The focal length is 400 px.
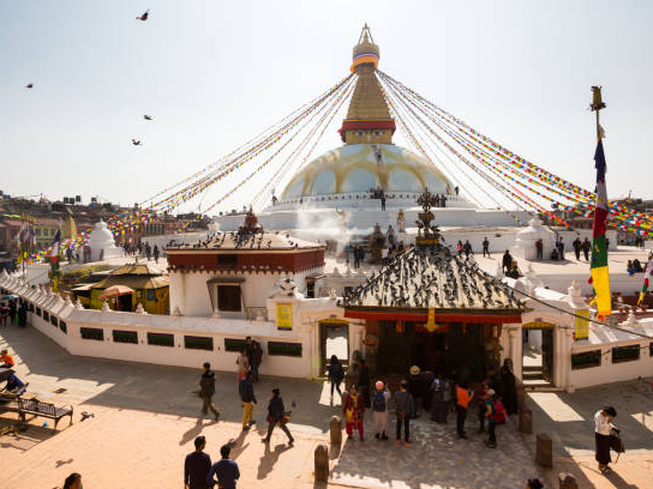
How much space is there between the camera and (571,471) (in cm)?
692

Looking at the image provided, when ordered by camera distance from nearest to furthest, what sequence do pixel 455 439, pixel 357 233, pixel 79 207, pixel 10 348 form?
pixel 455 439 → pixel 10 348 → pixel 357 233 → pixel 79 207

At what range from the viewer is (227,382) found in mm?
11264

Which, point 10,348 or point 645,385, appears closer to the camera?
point 645,385

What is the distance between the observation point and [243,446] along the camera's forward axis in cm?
802

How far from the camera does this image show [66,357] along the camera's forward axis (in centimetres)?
1401

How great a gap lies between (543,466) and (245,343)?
7.91 meters

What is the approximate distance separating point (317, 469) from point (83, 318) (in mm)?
11076

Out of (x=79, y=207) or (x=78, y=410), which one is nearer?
(x=78, y=410)

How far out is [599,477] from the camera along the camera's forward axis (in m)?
6.77

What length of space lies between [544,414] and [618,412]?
67.1 inches

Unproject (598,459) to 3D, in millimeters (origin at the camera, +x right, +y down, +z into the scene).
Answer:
(4792, 3796, 6916)

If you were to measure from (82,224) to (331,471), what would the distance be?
68192mm

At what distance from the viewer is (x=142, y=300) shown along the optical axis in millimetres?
17328

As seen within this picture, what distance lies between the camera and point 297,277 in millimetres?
15911

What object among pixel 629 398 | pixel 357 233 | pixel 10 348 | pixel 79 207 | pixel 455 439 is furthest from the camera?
pixel 79 207

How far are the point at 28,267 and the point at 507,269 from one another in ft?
111

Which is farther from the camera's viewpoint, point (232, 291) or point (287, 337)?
point (232, 291)

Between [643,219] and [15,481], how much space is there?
2130 centimetres

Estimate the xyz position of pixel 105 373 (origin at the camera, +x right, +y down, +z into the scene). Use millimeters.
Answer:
(-6816, 3971, 12318)

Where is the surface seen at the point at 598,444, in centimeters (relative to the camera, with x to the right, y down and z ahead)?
(479, 352, 691)

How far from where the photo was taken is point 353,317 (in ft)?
28.8

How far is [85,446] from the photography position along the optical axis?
821cm
